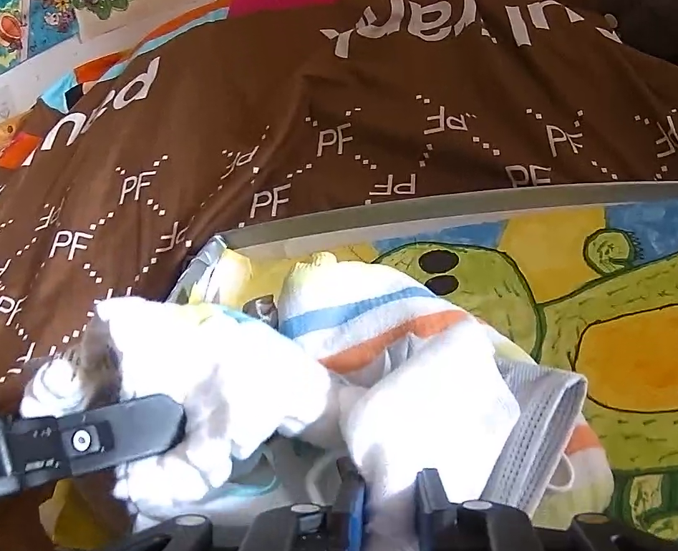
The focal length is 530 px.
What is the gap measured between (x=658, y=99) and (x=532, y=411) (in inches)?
12.61

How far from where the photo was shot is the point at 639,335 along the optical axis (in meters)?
0.24

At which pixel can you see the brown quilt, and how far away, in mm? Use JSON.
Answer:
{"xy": [454, 96], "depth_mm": 404}

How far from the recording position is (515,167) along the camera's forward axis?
357 millimetres

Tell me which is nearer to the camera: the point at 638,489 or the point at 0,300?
the point at 638,489

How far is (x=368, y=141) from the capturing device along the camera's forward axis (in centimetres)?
41.8

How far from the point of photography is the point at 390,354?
20.9cm

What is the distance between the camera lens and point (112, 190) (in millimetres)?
442

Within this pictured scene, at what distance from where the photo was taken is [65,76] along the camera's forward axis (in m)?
0.81

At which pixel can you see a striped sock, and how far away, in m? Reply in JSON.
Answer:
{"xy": [361, 304], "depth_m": 0.248}

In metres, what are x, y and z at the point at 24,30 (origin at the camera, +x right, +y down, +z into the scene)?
(-0.691, -0.561, 0.925)

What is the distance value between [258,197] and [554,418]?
0.31m

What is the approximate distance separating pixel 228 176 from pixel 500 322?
0.834 feet

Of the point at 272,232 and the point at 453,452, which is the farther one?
the point at 272,232

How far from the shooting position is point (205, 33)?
0.55 m

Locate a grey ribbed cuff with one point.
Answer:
(539, 424)

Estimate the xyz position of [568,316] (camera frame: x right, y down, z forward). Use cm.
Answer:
(12.5, 2.0, 27.1)

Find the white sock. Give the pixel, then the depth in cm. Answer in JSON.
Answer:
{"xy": [424, 424], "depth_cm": 14.3}

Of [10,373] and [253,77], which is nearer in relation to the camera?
[10,373]

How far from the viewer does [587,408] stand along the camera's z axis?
214mm

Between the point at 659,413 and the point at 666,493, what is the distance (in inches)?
1.74
